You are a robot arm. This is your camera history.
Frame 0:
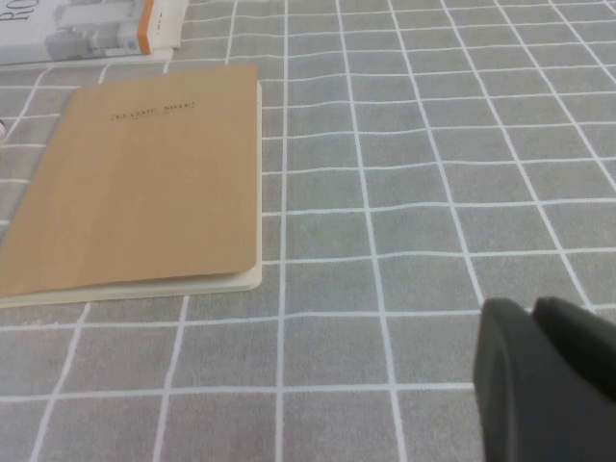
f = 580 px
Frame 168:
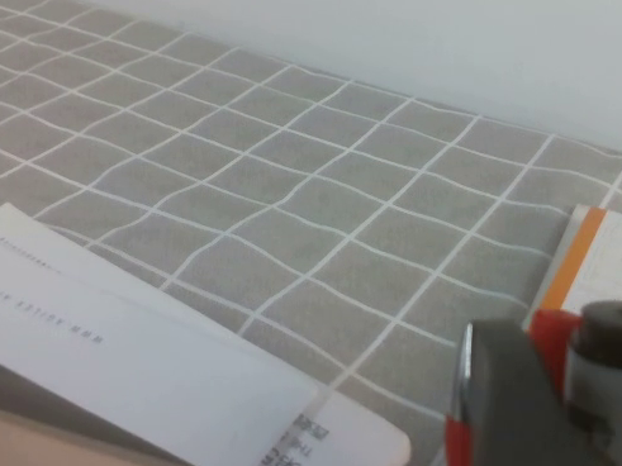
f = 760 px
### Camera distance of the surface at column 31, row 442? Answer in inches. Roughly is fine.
10 inches.

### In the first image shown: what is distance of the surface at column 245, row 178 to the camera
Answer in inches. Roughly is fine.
13 inches.

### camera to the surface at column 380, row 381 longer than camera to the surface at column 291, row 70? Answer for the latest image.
No.

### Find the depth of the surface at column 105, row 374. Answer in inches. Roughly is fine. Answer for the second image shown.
10 inches.

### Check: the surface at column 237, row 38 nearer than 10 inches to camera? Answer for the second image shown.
No.

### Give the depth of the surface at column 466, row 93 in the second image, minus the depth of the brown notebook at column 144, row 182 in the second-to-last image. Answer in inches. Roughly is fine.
6 inches.

